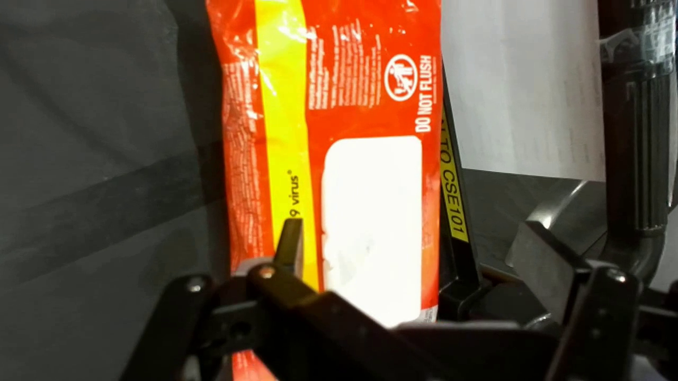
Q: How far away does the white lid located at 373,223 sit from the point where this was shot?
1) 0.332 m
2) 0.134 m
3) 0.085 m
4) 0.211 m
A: 4
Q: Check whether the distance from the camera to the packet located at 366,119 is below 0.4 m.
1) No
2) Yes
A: 2
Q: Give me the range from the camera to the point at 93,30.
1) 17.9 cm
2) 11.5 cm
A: 1
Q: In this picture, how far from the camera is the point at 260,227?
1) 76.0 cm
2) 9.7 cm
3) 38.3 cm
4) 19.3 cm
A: 4
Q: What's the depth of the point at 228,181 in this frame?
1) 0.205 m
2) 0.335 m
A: 1
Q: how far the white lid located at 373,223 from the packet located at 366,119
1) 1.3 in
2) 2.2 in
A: 2
